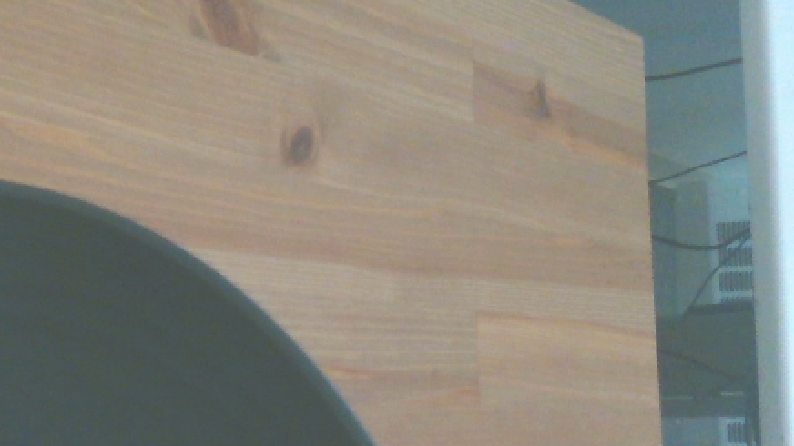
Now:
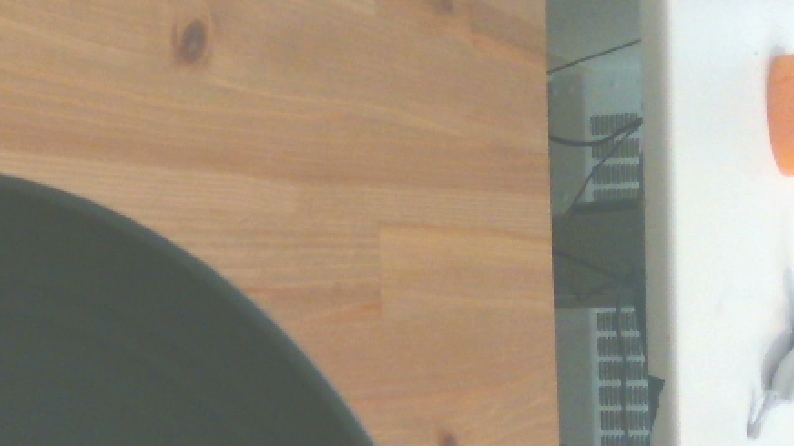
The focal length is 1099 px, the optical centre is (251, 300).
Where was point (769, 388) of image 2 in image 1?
out of view
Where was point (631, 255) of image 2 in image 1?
[748, 357]
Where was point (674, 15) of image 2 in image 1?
[781, 119]
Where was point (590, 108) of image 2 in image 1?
[716, 215]
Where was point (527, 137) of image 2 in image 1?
[627, 235]
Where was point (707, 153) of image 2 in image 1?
out of view
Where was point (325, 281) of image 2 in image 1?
[423, 366]
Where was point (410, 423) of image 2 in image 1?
out of view
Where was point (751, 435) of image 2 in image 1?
out of view
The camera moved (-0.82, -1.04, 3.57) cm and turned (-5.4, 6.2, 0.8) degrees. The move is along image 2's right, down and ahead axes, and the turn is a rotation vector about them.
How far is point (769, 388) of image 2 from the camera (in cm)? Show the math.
In image 1: out of view, so can't triangulate
Estimated depth ≈ 91.4 cm
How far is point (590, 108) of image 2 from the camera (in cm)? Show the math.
In image 1: (716, 215)
Lens distortion: small
Without the rotation = (716, 215) rotated by (5.4, -6.2, -0.8) degrees = (584, 109)
Shift in x = 584 - 590 = -6 px, too small to triangulate
Estimated depth ≈ 219.1 cm
